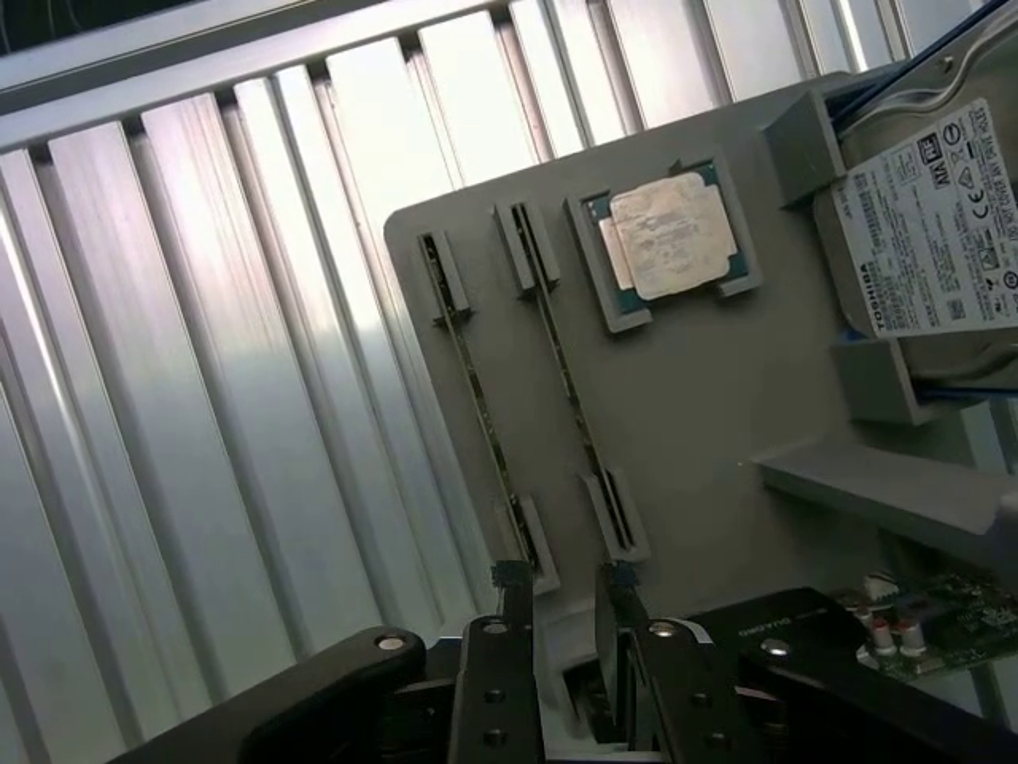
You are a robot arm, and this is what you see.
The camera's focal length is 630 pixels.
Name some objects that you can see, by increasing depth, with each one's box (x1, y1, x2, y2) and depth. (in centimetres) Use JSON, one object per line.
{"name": "gray plastic holder", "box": [756, 438, 1018, 592], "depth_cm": 15.2}
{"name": "green circuit board", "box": [838, 573, 1018, 681], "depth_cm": 19.7}
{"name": "silver hard drive", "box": [814, 5, 1018, 390], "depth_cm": 19.7}
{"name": "gray plastic holder", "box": [762, 89, 846, 209], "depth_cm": 23.3}
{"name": "gray plastic holder", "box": [832, 339, 978, 427], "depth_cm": 23.7}
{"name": "gray plastic holder", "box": [565, 196, 652, 334], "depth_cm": 24.3}
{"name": "gray plastic holder", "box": [671, 146, 764, 298], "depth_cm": 24.5}

